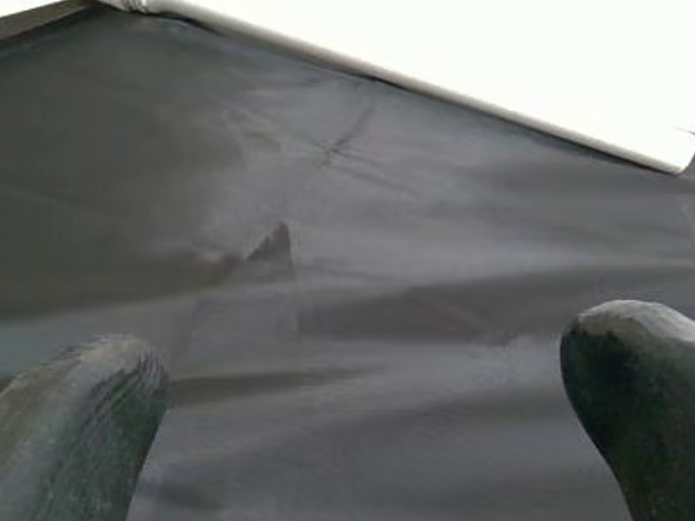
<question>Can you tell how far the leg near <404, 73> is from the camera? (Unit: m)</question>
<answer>0.475 meters</answer>
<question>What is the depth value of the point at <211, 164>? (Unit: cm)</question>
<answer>32.0 centimeters</answer>
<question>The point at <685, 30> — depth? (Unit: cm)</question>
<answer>62.9 centimeters</answer>
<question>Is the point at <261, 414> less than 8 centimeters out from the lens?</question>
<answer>no</answer>
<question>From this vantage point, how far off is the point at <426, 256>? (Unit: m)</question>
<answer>0.293 meters</answer>
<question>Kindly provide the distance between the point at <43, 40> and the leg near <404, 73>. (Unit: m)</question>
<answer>0.227 meters</answer>
